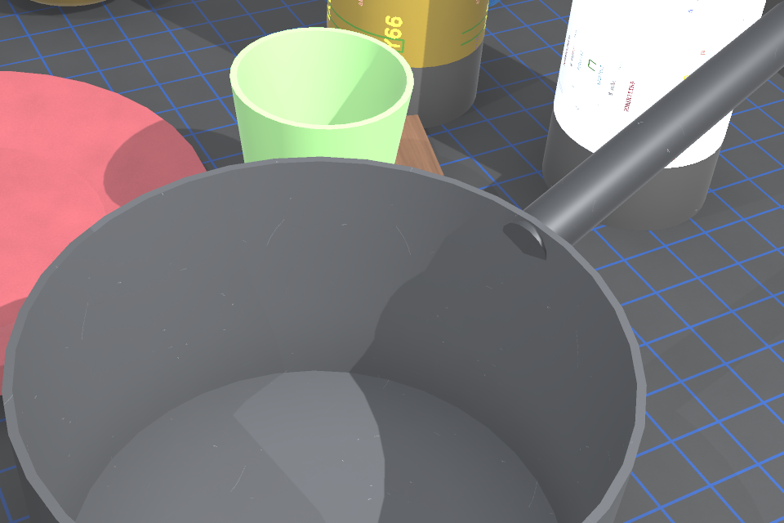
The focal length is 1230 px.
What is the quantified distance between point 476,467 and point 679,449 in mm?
89

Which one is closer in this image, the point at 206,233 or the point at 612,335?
the point at 612,335

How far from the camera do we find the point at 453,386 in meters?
0.515

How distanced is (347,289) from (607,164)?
0.117m

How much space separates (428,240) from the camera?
47.5cm

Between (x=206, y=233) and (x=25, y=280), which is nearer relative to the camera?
(x=206, y=233)

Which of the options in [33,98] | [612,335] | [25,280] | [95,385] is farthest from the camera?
[33,98]

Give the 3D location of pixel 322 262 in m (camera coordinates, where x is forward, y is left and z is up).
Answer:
(0.491, 0.028, 0.000)

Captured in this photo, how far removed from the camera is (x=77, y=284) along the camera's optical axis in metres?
0.422

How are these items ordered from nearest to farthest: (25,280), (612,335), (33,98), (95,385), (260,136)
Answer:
(612,335), (95,385), (260,136), (25,280), (33,98)

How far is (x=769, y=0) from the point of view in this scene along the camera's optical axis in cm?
102.4

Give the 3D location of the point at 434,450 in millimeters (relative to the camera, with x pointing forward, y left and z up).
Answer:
(502, -17, -77)

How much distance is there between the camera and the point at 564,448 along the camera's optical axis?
0.464m

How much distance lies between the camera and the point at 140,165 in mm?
617

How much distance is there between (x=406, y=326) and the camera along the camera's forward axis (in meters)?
0.507

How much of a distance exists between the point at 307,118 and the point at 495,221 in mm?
163

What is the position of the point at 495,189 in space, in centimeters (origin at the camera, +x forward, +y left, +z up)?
(64.1, -5.4, 3.8)

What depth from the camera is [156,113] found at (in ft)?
2.201

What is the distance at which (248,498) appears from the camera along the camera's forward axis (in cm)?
47.8

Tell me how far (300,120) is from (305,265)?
0.384ft

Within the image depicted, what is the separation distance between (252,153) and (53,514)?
0.765ft

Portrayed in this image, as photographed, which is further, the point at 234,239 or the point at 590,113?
the point at 590,113

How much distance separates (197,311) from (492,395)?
124 millimetres
